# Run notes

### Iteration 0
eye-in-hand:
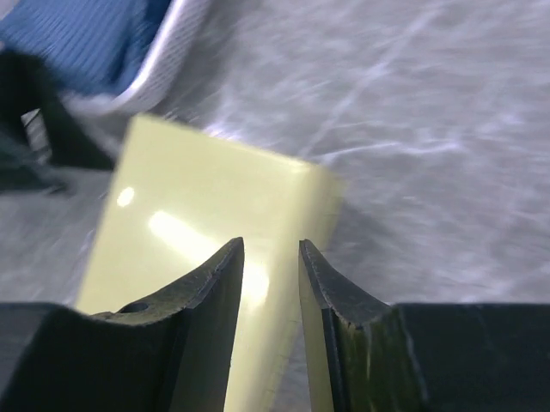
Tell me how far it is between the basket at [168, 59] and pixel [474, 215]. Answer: 38.0 cm
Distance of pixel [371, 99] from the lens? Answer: 39.2 cm
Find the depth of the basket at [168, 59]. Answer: 36.9 cm
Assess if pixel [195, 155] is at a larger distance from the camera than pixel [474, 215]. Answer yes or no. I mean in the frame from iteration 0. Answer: no

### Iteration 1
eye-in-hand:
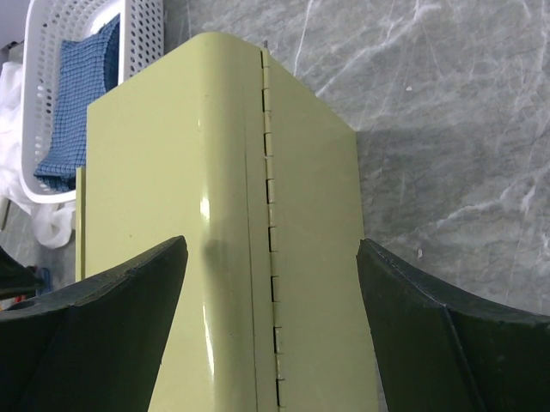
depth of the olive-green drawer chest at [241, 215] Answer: 16.2 cm
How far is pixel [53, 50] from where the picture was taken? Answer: 54.0 cm
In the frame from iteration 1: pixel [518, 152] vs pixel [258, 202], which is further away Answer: pixel [518, 152]
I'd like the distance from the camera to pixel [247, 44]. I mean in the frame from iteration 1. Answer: 17.9 cm
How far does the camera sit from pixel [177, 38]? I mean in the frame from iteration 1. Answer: 47.7 cm
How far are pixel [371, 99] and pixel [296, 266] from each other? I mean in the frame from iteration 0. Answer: 26.8 cm
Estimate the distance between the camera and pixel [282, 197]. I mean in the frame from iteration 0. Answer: 20.4 cm
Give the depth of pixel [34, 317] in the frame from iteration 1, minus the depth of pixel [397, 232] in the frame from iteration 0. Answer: -32.1 cm
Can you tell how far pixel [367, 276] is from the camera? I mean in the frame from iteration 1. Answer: 13.1 cm
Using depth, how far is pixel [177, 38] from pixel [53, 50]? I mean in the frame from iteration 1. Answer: 22.9 cm
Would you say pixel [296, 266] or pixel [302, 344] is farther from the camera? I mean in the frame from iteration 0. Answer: pixel [302, 344]
